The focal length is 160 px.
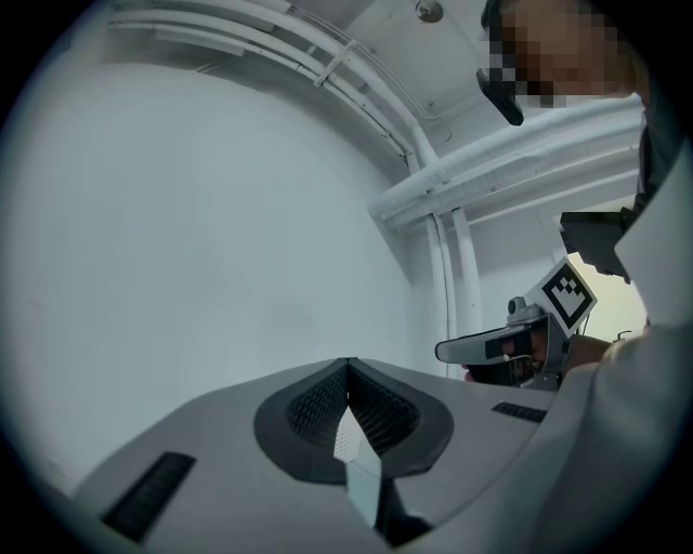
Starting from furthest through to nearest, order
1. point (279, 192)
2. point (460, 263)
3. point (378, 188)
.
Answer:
point (378, 188) → point (460, 263) → point (279, 192)

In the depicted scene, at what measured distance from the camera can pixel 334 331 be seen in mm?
715

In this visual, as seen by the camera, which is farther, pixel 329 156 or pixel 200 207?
pixel 329 156

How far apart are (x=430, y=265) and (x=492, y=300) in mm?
507

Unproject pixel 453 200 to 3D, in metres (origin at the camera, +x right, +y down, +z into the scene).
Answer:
(0.639, -0.470, 0.834)

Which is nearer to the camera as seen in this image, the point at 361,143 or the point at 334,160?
the point at 334,160

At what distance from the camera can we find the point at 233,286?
48.8cm

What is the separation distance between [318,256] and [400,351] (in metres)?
0.805

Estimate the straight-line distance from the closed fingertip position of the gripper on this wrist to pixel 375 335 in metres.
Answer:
0.830

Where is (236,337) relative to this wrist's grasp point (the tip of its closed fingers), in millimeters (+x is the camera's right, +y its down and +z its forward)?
(-374, 142, 354)

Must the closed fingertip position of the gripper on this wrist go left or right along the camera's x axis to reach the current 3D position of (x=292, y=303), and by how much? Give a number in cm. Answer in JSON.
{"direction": "left", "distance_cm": 22.1}

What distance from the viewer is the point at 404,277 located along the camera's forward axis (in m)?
1.197

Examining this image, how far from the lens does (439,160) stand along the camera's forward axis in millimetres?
687

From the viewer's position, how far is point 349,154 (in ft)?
3.501

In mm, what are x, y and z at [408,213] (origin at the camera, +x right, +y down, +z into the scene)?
(419, -443, 1036)

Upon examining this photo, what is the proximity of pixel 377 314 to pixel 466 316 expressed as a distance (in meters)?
0.506

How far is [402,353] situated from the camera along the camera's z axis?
1023 millimetres

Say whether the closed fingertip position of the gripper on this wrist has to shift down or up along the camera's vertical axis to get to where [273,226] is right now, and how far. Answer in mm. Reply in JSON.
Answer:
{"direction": "up", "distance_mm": 265}

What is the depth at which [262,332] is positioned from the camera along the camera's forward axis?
0.521 meters

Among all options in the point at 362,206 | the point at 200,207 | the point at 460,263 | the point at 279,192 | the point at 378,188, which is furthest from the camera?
the point at 378,188

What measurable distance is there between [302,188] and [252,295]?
0.566 m

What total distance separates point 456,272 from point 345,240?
692 mm

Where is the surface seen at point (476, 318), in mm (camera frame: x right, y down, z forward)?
(682, 214, 718)

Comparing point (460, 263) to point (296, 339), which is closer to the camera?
point (296, 339)

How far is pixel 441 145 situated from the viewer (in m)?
1.038

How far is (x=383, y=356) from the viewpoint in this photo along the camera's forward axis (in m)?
0.898

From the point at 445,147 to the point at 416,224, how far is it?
2.376 feet
